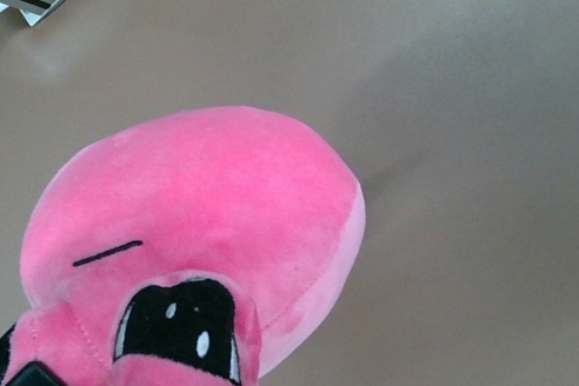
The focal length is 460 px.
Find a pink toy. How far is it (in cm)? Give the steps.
Location: (191, 246)
Edges: (26, 232), (305, 338)
Span in pixels = √((305 − 26)² + (338 − 232)²) = 298 px
True span ≈ 16.6 cm
Distance = focal length × true span / span in pixels = 460 × 16.6 / 298 = 25.6 cm
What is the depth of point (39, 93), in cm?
63.1
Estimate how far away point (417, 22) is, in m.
0.501
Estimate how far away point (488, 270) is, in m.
0.548
